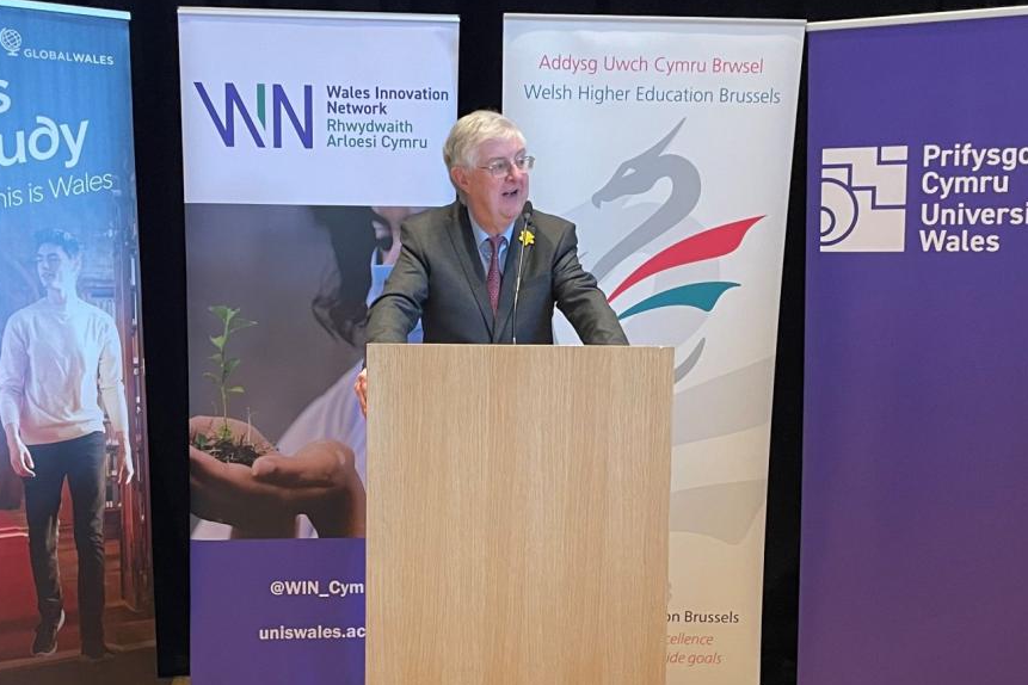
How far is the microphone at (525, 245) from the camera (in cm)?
274.8
